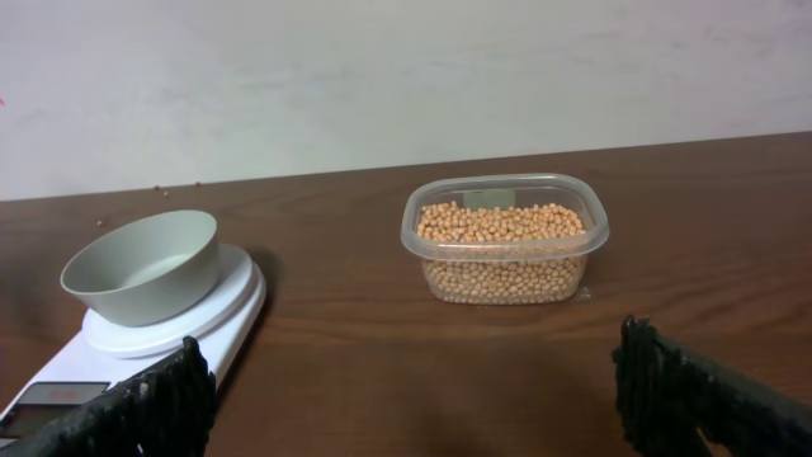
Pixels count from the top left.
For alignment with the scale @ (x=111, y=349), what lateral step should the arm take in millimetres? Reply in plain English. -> Maybe 222 millimetres left.
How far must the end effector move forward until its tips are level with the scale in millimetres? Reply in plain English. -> Looks like 170 millimetres.
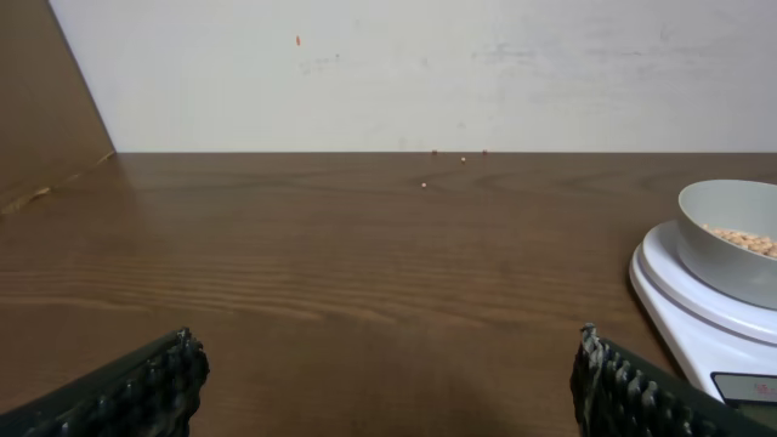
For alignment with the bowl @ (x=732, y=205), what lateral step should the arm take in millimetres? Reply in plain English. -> Maybe 284 millimetres right.
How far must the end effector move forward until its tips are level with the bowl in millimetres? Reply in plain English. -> Looks like 226 millimetres.
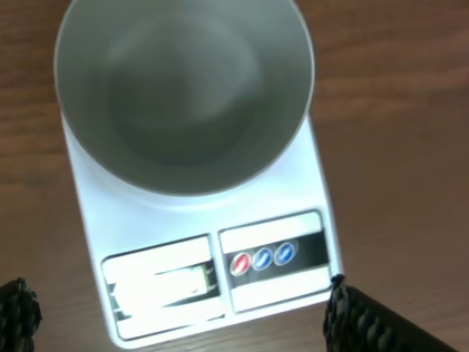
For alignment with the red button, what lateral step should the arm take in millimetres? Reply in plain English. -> Maybe 37 millimetres right.
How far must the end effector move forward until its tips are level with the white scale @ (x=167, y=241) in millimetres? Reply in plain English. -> Looks like 112 millimetres.
